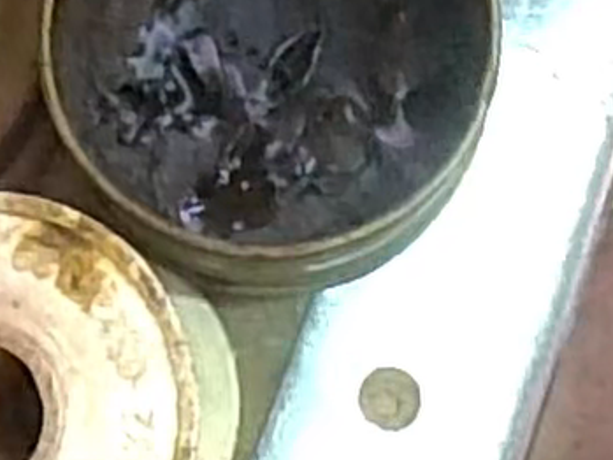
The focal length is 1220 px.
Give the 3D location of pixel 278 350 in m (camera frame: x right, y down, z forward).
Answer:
(-0.005, 0.019, 0.199)

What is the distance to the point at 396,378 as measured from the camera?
0.661ft

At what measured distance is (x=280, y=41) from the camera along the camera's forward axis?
188 mm

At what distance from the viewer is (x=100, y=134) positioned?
18.1 cm

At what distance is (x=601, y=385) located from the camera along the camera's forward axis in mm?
516

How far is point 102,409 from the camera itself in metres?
0.15

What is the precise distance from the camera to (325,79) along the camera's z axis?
0.613 ft

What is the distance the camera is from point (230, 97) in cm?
18.6

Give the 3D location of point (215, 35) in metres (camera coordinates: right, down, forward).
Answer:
(-0.014, -0.030, 0.188)

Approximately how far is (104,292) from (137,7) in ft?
0.18

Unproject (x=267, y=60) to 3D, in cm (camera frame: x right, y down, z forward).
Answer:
(-0.6, -2.6, 18.8)

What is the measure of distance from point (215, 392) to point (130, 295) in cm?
4.8

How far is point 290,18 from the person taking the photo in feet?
0.62

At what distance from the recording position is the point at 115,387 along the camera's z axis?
0.492ft
